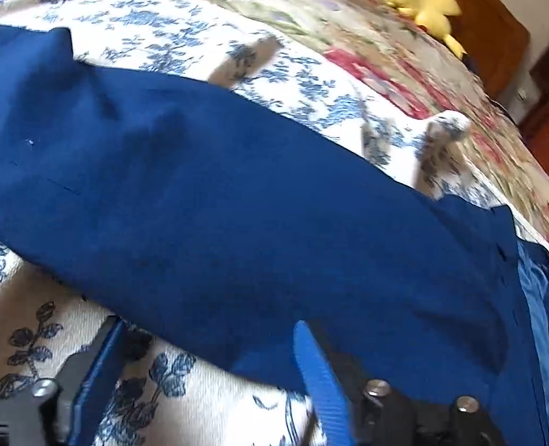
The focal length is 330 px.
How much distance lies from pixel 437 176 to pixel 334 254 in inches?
9.95

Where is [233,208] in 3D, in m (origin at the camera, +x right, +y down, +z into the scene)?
(-0.018, -0.006, 0.142)

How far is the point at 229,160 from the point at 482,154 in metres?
0.610

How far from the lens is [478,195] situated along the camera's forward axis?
1.242 feet

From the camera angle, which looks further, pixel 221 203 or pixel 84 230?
pixel 221 203

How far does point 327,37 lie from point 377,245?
454 mm

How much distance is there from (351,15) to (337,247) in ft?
2.877

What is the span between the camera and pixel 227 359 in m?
0.111

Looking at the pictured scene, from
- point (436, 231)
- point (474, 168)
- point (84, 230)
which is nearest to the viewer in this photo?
point (84, 230)

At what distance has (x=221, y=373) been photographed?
112 millimetres

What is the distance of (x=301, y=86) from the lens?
286mm

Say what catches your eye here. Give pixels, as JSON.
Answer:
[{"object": "blue jacket", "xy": [531, 363]}]

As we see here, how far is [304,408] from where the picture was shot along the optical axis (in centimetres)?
10.7

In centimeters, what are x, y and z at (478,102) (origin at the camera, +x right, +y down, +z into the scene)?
(80.2, -45.6, 101.4)

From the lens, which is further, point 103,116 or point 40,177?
point 103,116

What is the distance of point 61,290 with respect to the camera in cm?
10.2

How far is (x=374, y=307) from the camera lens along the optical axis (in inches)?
5.52

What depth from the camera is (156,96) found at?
0.556 feet
